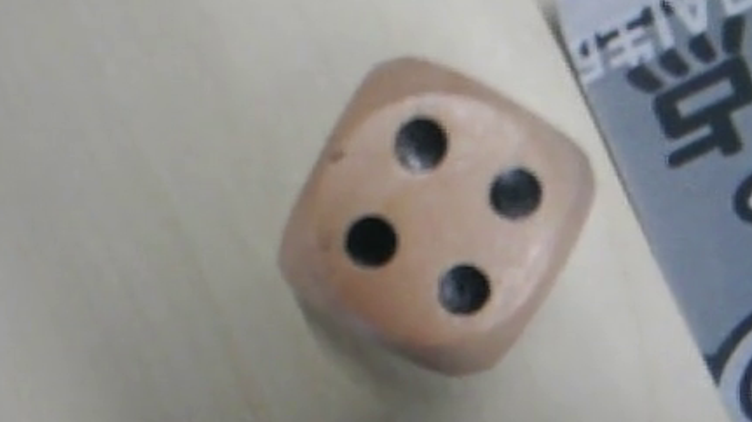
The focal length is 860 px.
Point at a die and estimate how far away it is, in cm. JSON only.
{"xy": [437, 217], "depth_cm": 9.2}
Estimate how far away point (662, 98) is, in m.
0.115
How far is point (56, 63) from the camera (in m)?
0.121
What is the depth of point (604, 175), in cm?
11.7
